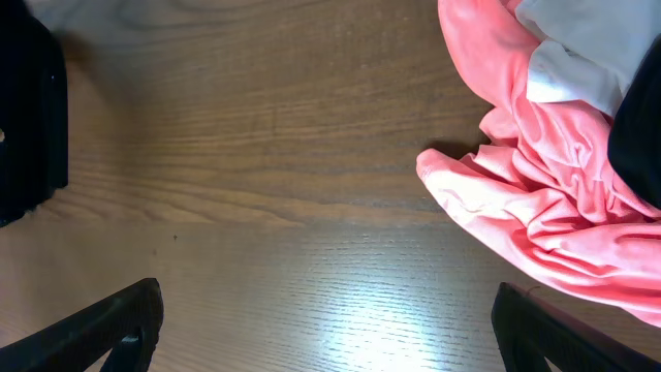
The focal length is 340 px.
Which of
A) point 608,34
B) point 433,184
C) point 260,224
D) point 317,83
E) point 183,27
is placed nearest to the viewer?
point 608,34

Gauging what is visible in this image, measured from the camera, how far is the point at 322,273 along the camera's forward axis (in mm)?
297

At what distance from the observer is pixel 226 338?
34.3 cm

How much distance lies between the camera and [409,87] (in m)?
0.26

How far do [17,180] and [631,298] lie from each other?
61.4 centimetres

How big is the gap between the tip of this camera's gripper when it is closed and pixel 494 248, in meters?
0.18

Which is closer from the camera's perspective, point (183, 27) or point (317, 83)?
point (317, 83)

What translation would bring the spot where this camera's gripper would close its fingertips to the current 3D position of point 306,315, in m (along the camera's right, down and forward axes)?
(-0.019, 0.085, 0.210)

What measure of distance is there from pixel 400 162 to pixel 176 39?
0.28 metres

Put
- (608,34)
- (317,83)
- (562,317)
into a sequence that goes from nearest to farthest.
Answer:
(562,317), (608,34), (317,83)

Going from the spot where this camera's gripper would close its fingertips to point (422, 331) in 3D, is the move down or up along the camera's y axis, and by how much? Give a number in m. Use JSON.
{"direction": "down", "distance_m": 0.081}

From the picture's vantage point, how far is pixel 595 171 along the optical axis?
187 mm

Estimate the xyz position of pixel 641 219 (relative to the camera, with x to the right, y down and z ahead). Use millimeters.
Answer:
(173, 19, 183)

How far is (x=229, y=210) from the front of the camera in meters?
0.34

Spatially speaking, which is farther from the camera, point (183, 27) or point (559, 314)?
point (183, 27)

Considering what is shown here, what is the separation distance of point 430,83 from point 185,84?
253 millimetres

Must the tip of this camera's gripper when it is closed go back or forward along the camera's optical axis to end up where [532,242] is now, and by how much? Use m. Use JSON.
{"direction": "forward", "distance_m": 0.121}

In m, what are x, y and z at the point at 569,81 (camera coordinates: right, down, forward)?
(0.138, -0.059, 0.189)

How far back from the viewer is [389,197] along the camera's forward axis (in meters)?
0.27

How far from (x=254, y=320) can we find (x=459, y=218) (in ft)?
0.71

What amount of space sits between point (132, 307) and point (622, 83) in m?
0.24

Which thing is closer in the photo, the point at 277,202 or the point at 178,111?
the point at 277,202

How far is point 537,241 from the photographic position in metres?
0.21

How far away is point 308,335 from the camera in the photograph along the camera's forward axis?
30.4 centimetres

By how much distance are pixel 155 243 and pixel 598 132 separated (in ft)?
1.35

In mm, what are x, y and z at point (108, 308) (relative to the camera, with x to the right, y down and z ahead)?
(-49, 28, 74)

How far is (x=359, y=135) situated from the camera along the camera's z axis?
0.919 ft
